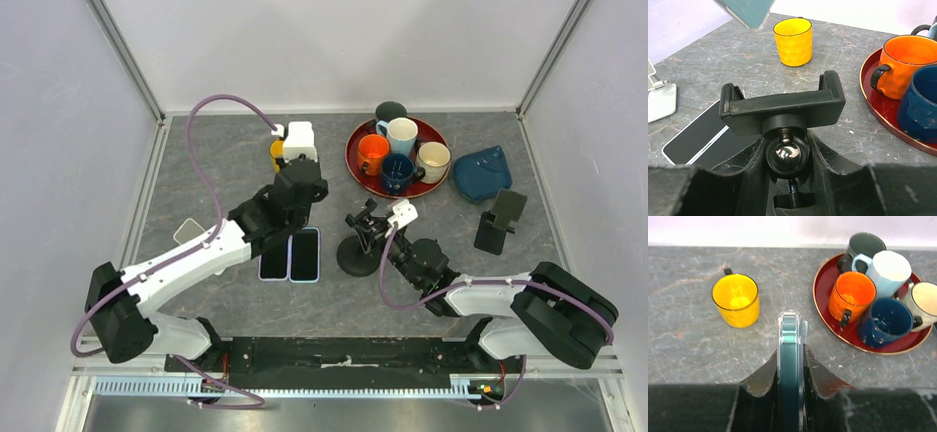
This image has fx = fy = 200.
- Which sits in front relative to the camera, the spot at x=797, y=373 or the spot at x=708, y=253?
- the spot at x=797, y=373
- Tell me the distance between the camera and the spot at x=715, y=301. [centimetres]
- about 37.3 centimeters
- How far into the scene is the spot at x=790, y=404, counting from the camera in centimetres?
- about 8.6 centimeters
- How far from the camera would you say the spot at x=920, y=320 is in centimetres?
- about 39.7 centimeters
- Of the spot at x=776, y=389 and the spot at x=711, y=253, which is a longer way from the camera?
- the spot at x=711, y=253
